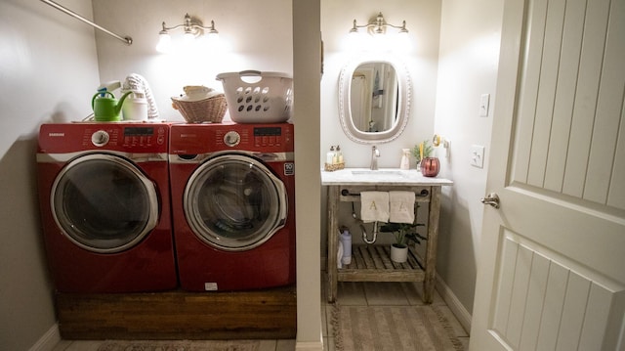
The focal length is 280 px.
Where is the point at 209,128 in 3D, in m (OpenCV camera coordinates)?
(-0.55, -0.25, 1.49)

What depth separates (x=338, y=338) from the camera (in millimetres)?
1661

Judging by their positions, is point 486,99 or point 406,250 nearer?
point 486,99

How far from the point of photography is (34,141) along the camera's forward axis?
1511 mm

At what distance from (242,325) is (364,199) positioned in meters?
1.06

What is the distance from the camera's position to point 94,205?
1598 mm

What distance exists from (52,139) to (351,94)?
1.90m

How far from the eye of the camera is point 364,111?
2273mm

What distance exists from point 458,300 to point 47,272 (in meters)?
2.50

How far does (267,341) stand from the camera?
1648mm

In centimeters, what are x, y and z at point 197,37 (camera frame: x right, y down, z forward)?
(-87, -105, 212)

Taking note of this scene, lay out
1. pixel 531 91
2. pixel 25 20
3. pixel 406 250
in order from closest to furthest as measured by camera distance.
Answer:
pixel 531 91, pixel 25 20, pixel 406 250

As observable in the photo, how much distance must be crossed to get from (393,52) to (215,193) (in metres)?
1.72

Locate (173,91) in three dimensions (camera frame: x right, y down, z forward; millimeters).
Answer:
(-1094, -660, 2195)

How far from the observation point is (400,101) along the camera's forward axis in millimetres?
2252

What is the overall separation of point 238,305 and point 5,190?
129 cm

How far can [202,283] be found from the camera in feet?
5.20

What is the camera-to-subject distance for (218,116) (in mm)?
1746

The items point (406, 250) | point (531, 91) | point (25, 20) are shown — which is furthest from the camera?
point (406, 250)

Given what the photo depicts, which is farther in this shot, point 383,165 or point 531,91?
point 383,165

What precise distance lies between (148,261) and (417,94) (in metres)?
2.22

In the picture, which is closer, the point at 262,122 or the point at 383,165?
the point at 262,122

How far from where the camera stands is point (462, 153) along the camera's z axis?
6.03 feet
